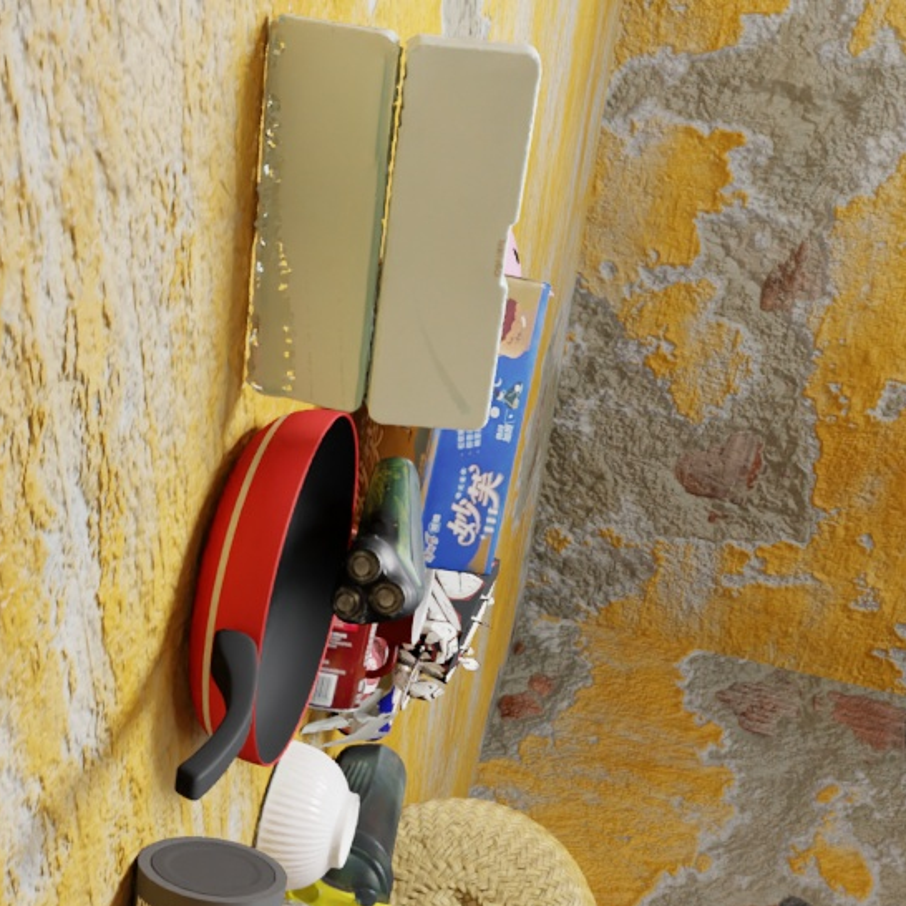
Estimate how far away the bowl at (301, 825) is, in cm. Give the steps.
Opposite edges: (326, 753), (287, 891)
Physical span ~ 11.1 cm
Span in pixels = sqrt((326 - 287)**2 + (891 - 753)**2) = 143 px
Focal length ~ 1520 px
Depth = focal length * physical span / span in pixels = 1520 * 11.1 / 143 = 118.0 cm
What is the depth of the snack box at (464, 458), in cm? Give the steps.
Opposite edges: (511, 275), (447, 571)
Physical span ~ 21.6 cm
Span in pixels = sqrt((511 - 447)**2 + (571 - 275)**2) = 303 px
Depth = focal length * physical span / span in pixels = 1520 * 21.6 / 303 = 108.4 cm
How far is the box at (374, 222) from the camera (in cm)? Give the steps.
Opposite edges: (429, 36), (379, 424)
Physical span ~ 19.6 cm
Span in pixels = sqrt((429 - 379)**2 + (424 - 36)**2) = 391 px
Depth = focal length * physical span / span in pixels = 1520 * 19.6 / 391 = 76.2 cm
